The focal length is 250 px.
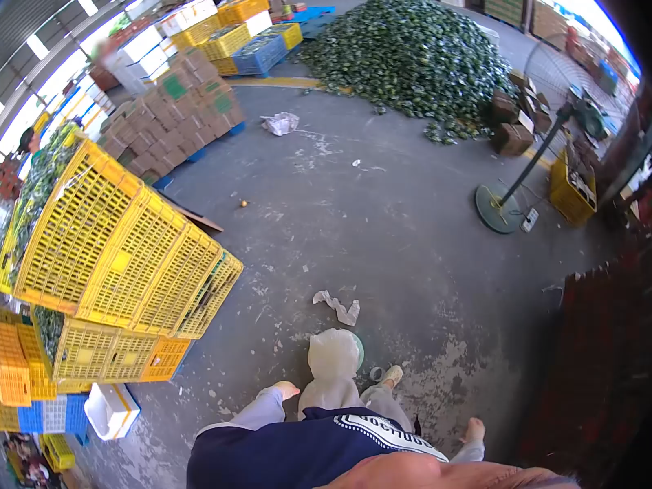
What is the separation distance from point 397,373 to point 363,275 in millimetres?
629

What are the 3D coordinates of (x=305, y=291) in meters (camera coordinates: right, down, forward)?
(-0.123, 0.284, 1.511)

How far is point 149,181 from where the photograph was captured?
1926mm

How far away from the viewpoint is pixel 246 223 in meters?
1.78

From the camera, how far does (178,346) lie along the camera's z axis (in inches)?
49.16

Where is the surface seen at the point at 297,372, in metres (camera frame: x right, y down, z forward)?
(-0.154, 0.766, 1.355)

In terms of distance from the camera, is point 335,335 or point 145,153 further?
point 145,153

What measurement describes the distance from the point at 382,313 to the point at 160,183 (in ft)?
7.54

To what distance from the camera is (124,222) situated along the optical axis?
668mm

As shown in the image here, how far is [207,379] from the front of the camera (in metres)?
1.35

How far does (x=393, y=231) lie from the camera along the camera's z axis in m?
1.57

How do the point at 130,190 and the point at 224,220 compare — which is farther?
the point at 224,220

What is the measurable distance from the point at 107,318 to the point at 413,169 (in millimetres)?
2037

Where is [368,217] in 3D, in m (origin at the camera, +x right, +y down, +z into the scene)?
(0.280, -0.177, 1.644)

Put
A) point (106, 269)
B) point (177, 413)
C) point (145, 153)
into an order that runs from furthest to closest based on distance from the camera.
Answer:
1. point (145, 153)
2. point (177, 413)
3. point (106, 269)

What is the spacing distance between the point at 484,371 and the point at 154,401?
7.701 feet

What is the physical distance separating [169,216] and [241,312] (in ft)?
2.81

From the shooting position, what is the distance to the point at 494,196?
1547mm

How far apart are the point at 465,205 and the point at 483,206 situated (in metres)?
0.16

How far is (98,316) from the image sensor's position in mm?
633

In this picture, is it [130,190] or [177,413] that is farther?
[177,413]

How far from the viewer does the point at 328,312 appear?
145.5 cm

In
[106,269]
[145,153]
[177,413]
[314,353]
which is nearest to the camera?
[106,269]
